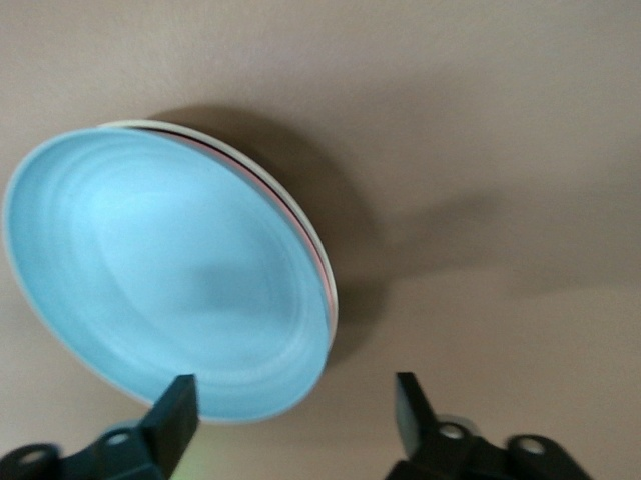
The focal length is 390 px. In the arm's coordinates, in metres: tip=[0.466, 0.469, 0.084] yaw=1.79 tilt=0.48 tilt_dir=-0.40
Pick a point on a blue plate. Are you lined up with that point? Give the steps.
Blue plate: at (158, 262)
Going straight down, the gripper lands at: (337, 291)
Gap right in the image ≈ -0.118 m
Gap up in the image ≈ 0.001 m
Image right, in the arm's axes = (cos(yaw), sin(yaw)) = (cos(1.79), sin(1.79)) = (-0.217, 0.976)
Image up, in the arm's axes = (-sin(yaw), cos(yaw)) = (-0.976, -0.217)
Move = gap right × image right + gap up × image up = -0.118 × (-0.217, 0.976) + 0.001 × (-0.976, -0.217) = (0.025, -0.115) m
Goal = tip + move = (0.466, 0.469) + (0.025, -0.115) = (0.491, 0.354) m
Distance to move = √(0.025² + (-0.115)²) = 0.118 m
Lined up (within 0.02 m)? 0.118 ≥ 0.02, so no
